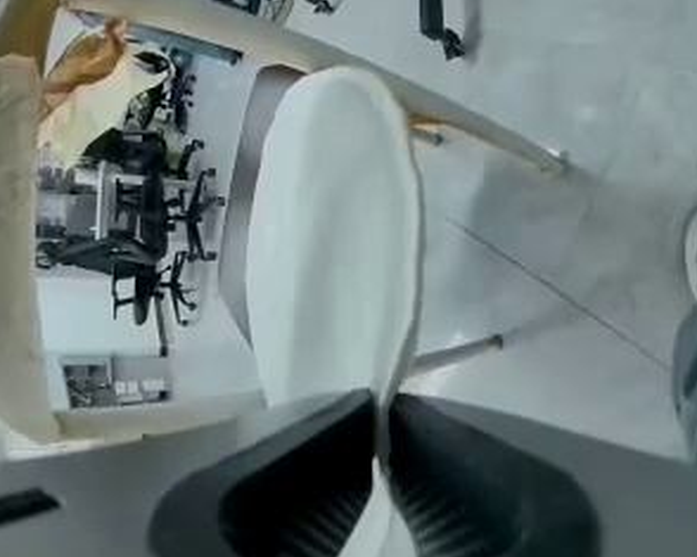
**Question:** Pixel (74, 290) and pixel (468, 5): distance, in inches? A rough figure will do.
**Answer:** 203 in

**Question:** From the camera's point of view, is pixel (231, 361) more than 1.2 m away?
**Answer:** yes

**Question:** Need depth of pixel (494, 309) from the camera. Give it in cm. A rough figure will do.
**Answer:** 63 cm

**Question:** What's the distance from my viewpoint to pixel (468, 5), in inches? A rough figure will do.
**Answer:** 24 in

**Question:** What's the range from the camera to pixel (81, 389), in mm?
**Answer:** 3853 mm

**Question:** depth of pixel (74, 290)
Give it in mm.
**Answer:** 4076 mm

